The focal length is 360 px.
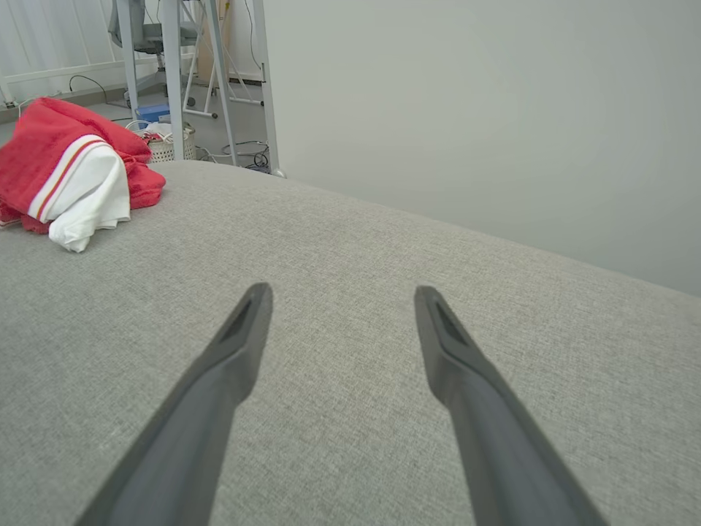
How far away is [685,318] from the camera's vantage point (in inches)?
10.02

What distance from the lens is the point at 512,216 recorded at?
0.539m

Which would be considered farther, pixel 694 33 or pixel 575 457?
pixel 694 33

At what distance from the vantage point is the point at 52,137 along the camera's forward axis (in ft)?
1.000

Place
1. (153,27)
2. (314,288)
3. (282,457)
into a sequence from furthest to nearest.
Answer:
1. (153,27)
2. (314,288)
3. (282,457)

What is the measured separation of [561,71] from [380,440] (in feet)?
1.532

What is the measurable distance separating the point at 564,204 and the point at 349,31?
40.7 cm

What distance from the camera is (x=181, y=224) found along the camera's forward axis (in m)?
0.336

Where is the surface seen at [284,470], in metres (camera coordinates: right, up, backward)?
(-0.029, -0.092, -0.157)

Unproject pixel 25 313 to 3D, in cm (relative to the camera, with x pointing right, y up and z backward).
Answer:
(-23.1, -3.6, -23.6)

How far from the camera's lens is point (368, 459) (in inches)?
6.35

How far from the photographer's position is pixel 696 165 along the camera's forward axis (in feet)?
1.308

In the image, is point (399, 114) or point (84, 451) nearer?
point (84, 451)

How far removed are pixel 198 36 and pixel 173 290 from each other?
8.704 feet

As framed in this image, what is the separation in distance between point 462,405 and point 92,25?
3.233 metres

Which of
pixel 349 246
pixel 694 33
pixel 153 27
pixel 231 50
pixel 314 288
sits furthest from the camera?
pixel 231 50

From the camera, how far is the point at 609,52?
15.58 inches

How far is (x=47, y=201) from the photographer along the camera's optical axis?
305mm

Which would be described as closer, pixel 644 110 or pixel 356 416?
pixel 356 416

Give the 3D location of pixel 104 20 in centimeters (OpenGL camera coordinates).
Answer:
(-167.4, 165.5, -227.6)

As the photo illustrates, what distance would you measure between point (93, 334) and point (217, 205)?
7.39 inches

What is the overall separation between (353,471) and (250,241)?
0.207 meters

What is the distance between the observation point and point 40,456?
160 mm
